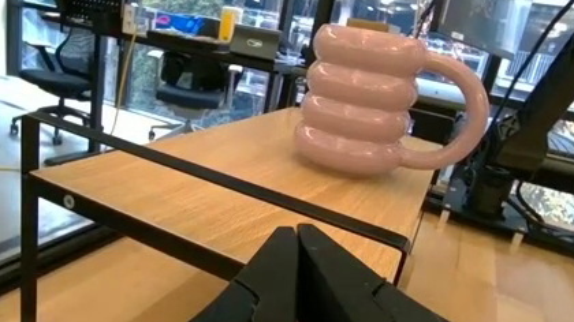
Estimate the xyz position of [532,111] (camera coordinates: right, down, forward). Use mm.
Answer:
(334, -68, 629)

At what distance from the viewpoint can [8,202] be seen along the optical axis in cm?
179.0

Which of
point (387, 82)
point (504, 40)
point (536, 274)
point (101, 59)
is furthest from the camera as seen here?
point (101, 59)

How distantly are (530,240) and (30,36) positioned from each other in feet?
12.047

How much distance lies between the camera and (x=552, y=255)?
672 millimetres

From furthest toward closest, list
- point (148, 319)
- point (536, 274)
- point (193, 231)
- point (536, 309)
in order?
point (536, 274) > point (536, 309) > point (148, 319) > point (193, 231)

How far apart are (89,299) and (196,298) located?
3.53 inches

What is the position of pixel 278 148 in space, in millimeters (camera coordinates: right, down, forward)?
(-8, -11, 371)

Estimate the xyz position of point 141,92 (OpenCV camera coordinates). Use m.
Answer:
(-1.021, -0.482, 3.033)

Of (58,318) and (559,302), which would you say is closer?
(58,318)

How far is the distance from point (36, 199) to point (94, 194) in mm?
39

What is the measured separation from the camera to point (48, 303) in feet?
1.107

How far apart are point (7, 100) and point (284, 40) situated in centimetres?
230.7

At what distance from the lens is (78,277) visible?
1.234ft

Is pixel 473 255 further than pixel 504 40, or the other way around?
pixel 504 40

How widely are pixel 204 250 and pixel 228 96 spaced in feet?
8.449

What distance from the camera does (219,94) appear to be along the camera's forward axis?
2686mm

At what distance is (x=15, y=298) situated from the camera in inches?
13.16

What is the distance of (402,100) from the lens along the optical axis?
1.036 ft

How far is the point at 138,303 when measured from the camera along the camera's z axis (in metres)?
0.362

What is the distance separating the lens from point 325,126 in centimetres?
32.5

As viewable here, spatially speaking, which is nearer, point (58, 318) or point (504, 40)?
point (58, 318)

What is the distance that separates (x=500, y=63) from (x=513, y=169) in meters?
0.584
